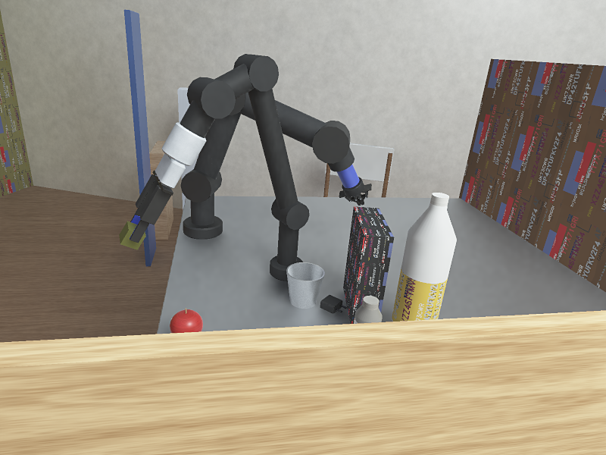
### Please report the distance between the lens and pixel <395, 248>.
It's roughly 49.7 in from the lens.

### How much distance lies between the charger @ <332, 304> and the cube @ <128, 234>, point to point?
Just about 17.5 in.

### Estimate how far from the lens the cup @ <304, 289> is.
Estimated at 35.5 in.

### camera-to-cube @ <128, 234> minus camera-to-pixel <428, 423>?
The cube @ <128, 234> is 19.9 in farther back.

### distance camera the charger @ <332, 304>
It's roughly 36.3 in from the lens.

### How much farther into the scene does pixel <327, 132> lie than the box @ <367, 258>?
Just about 6.6 in.

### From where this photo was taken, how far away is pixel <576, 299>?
Close to 41.6 in.

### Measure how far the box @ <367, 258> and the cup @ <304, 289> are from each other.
Around 6.5 in, point to point.

